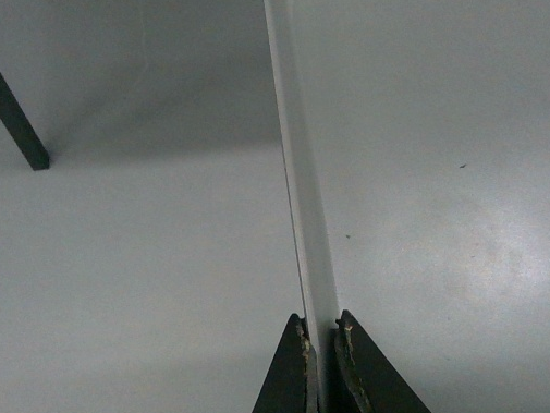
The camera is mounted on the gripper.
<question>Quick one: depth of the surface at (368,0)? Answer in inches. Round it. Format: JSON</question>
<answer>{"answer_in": 6}</answer>
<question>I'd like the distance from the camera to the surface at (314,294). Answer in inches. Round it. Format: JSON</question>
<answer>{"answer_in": 3}</answer>
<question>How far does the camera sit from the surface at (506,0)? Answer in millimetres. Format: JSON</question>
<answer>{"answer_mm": 150}</answer>
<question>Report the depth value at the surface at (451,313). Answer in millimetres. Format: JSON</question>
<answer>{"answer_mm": 107}</answer>
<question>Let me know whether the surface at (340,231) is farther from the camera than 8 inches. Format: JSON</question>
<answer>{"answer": false}</answer>
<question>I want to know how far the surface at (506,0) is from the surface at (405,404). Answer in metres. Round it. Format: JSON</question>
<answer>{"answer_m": 0.14}</answer>
